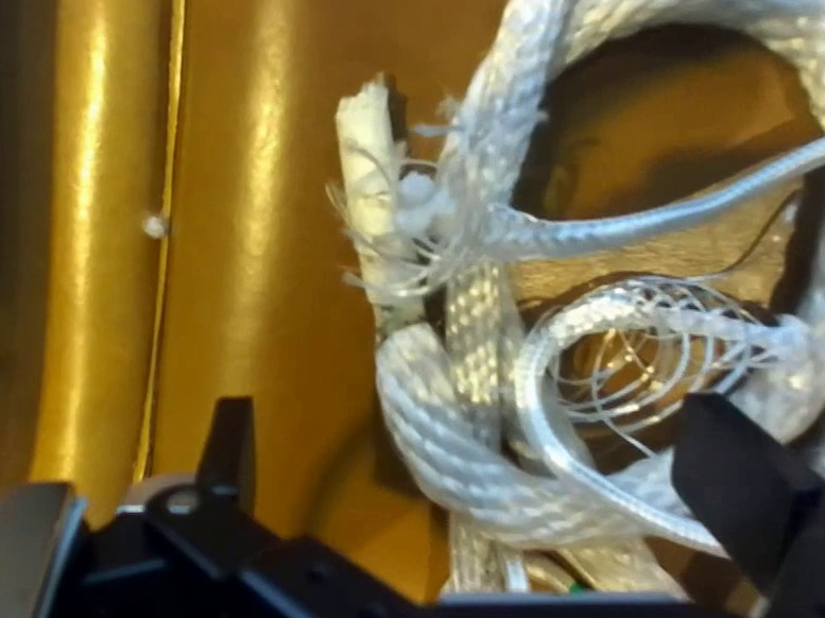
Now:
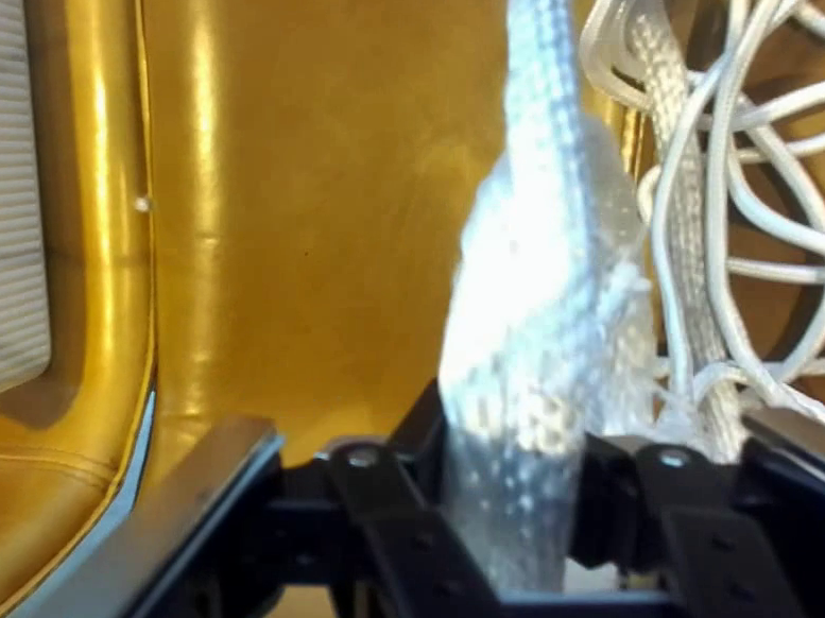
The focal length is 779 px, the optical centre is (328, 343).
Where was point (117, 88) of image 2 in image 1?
[122, 34]
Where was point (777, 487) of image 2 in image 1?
on the gripper
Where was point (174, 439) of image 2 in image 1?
hidden
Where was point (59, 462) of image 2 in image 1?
out of view
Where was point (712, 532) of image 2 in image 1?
on the gripper
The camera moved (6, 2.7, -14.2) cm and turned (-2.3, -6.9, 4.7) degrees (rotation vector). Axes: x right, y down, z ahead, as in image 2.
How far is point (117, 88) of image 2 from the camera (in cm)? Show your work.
In image 1: (122, 34)
Lens distortion: small
Corrected for the turn = (122, 34) rotated by (2.3, 6.9, -4.7) degrees = (192, 20)
Parallax in x = 192 - 117 = 75 px
Pixels from centre = 192 - 328 = -136 px
Depth = (focal length · move right - pixels from centre · move ahead) / parallax = (779 · 6 - (-136) · (-14.2)) / 75 = (4674 - 1931.2) / 75 = 2742.8 / 75 = 36.6 cm
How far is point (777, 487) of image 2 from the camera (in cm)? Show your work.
In image 1: it moves with the camera, so can't triangulate
Estimated depth ≈ 12.5 cm
